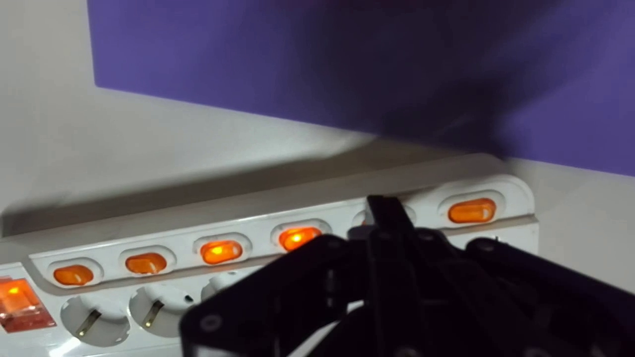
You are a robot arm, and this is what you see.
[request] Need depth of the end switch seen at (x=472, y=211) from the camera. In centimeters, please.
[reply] The distance between the lens and the end switch seen at (x=472, y=211) is 17.6cm.
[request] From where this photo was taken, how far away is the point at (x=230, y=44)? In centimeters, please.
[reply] Along the camera's viewing axis, the point at (x=230, y=44) is 18.0cm out.
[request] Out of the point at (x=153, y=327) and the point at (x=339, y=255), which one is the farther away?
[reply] Seen from the camera, of the point at (x=153, y=327) and the point at (x=339, y=255) the further one is the point at (x=153, y=327).
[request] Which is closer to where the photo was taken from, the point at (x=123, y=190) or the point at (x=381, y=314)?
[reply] Of the two, the point at (x=123, y=190) and the point at (x=381, y=314), the one nearest the camera is the point at (x=381, y=314).
